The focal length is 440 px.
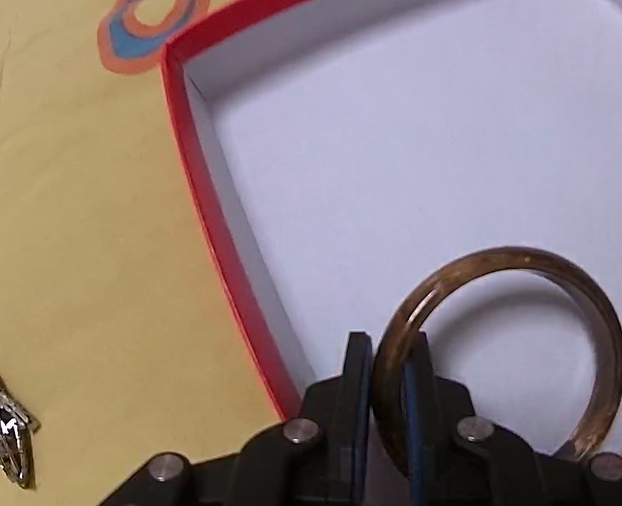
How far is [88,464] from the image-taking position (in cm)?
13.6

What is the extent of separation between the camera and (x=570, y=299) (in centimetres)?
12.2

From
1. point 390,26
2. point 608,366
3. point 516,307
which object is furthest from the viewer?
point 390,26

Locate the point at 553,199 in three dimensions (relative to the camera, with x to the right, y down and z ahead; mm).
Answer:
(84, -18, 135)

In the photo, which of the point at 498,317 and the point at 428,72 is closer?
the point at 498,317

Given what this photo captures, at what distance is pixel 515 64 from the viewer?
15.7 cm

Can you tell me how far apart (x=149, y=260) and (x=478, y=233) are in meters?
0.120

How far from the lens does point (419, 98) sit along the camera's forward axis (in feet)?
0.525

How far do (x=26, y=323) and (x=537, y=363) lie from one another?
20.1 cm

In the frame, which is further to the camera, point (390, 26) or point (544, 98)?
point (390, 26)

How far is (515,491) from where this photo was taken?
0.058 m

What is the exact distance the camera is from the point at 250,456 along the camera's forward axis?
73 millimetres

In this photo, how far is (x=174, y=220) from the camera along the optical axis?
164 mm

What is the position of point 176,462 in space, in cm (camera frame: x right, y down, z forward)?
(-2.6, 3.8, 7.2)

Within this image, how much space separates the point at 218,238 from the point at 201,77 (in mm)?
84

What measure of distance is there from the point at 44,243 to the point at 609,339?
223 millimetres

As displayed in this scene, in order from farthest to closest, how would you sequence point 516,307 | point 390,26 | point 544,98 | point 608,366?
point 390,26 → point 544,98 → point 516,307 → point 608,366

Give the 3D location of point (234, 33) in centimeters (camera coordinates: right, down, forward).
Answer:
(-3.4, -8.6, 15.8)

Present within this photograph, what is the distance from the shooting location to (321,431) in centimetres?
8.0

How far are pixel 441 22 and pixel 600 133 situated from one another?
8.7 centimetres

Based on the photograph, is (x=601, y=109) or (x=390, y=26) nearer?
(x=601, y=109)

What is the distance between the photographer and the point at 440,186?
145mm

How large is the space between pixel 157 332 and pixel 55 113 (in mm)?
151
